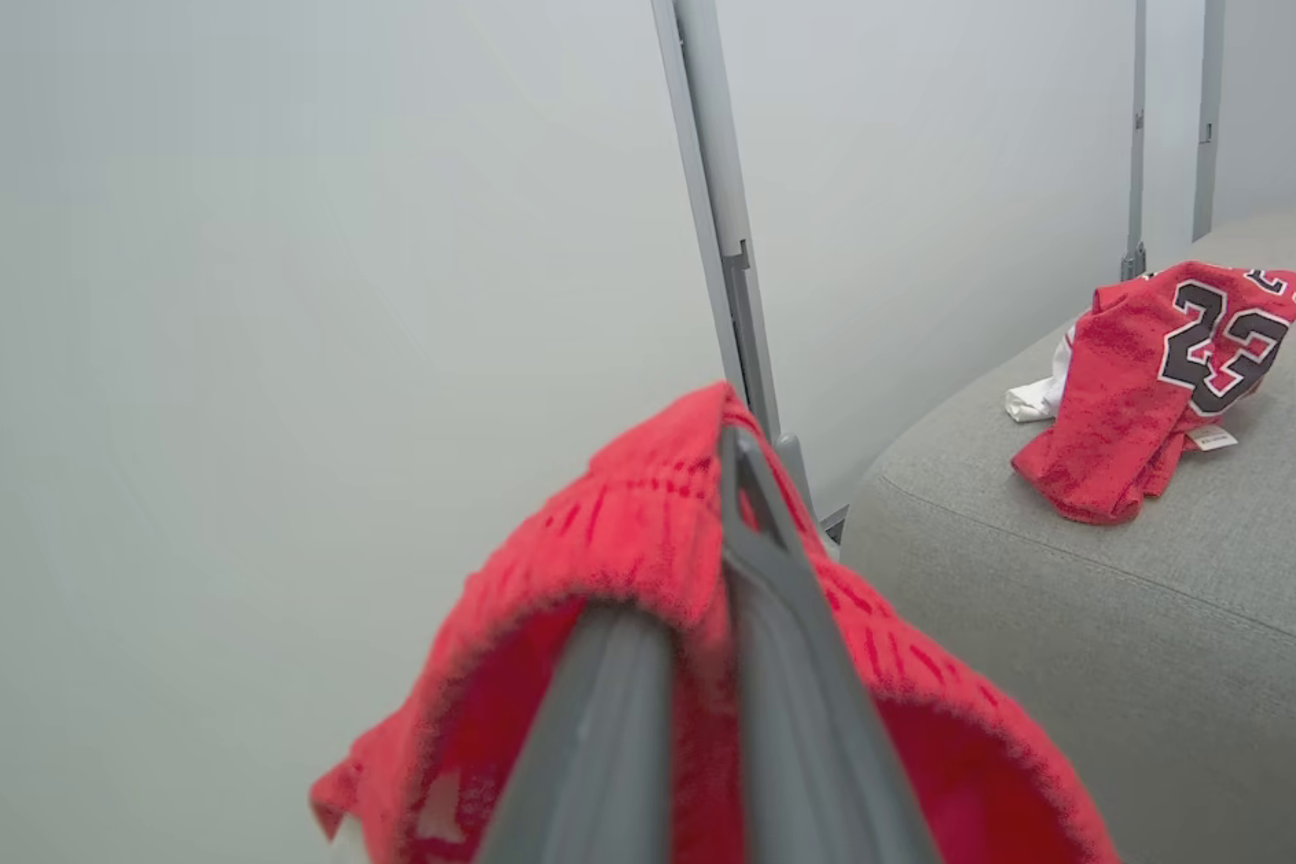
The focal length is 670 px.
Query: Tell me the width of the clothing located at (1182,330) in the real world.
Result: 4.2 inches
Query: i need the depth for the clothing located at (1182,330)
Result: 17.2 inches
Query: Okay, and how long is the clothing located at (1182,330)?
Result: 7.8 inches
